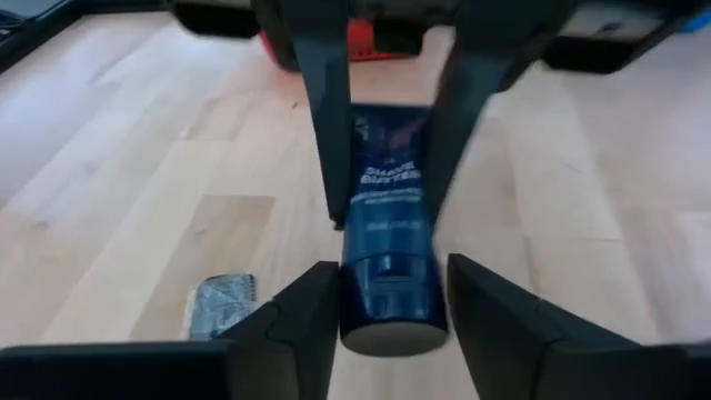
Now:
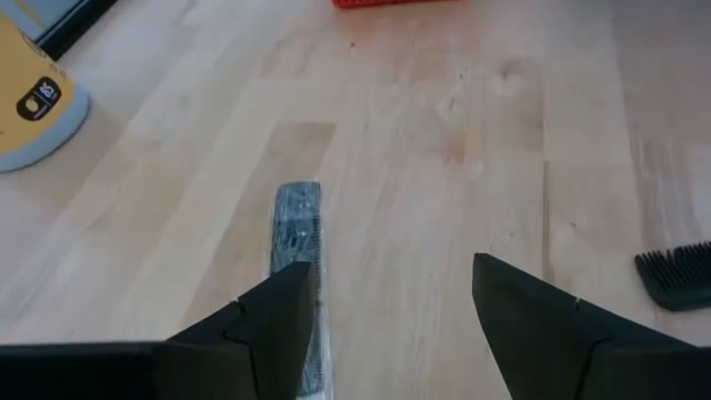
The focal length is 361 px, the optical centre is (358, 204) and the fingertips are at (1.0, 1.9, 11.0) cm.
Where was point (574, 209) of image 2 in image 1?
[571, 294]
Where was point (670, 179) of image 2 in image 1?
[669, 253]
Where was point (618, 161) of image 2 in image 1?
[605, 235]
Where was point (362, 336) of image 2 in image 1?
out of view
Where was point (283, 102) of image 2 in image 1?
[212, 172]
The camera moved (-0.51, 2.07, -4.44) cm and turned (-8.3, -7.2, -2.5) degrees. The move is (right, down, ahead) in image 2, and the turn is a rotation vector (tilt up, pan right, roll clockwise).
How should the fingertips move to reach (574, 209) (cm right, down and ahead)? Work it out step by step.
Match in image 1: (571, 294)
Lens distortion: small
Corrected for the turn = (571, 294) rotated by (8.3, 7.2, 2.5) degrees = (627, 256)
Disparity in x = 627 - 574 = 53 px
Pixels from centre = 627 - 358 = 269 px
Depth = (focal length * move right - pixels from centre * move ahead) / disparity = (361 * (-0.51) - 269 * (-4.44)) / 53 = (-184.11 - (-1194.36)) / 53 = 1010.25 / 53 = 19.1 cm
Right of the camera: about 11.6 cm
Down from the camera: about 0.3 cm
Offset = (right, down, depth) - fingertips = (11.6, 0.3, 19.1) - (1.0, 1.9, 11.0) = (10.6, -1.6, 8.1) cm
Would closing now pinch that exact spot? no
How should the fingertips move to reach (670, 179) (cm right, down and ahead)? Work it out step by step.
Match in image 1: (669, 253)
Lens distortion: small
Corrected for the turn = (669, 253) rotated by (8.3, 7.2, 2.5) degrees = (751, 219)
Disparity in x = 751 - 670 = 81 px
Pixels from centre = 751 - 358 = 393 px
Depth = (focal length * move right - pixels from centre * move ahead) / disparity = (361 * (-0.51) - 393 * (-4.44)) / 81 = (-184.11 - (-1744.92)) / 81 = 1560.81 / 81 = 19.3 cm
Right of the camera: about 16.9 cm
Down from the camera: about -1.3 cm
Offset = (right, down, depth) - fingertips = (16.9, -1.3, 19.3) - (1.0, 1.9, 11.0) = (15.9, -3.2, 8.3) cm
Would closing now pinch that exact spot? no
